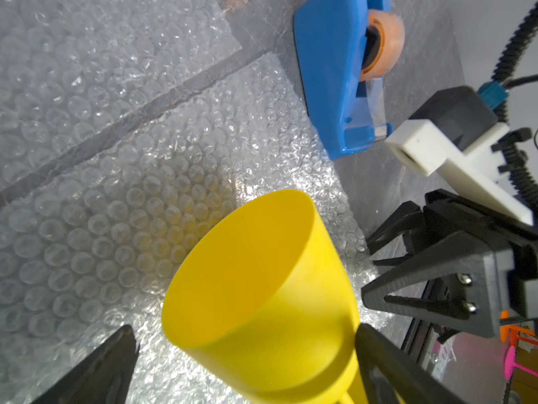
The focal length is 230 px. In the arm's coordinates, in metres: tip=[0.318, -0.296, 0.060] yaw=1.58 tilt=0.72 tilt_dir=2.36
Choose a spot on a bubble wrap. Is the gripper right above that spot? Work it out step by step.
Bubble wrap: pixel (61, 270)
Where the gripper would land: (243, 332)
Gap right in the picture ≈ -0.068 m
Gap up in the picture ≈ 0.023 m
Picture right, in the arm's axes = (cos(yaw), sin(yaw)) = (cos(1.58), sin(1.58)) = (-0.009, 1.000)
Picture up, in the arm's axes = (-sin(yaw), cos(yaw)) = (-1.000, -0.009)
Move = gap right * picture right + gap up * picture up = -0.068 * (-0.009, 1.000) + 0.023 * (-1.000, -0.009) = (-0.022, -0.068) m
Goal = tip + move = (0.318, -0.296) + (-0.022, -0.068) = (0.296, -0.364) m
Distance to move = sqrt((-0.022)^2 + (-0.068)^2) = 0.071 m
Lined up (within 0.02 m)? 0.071 >= 0.02, so no
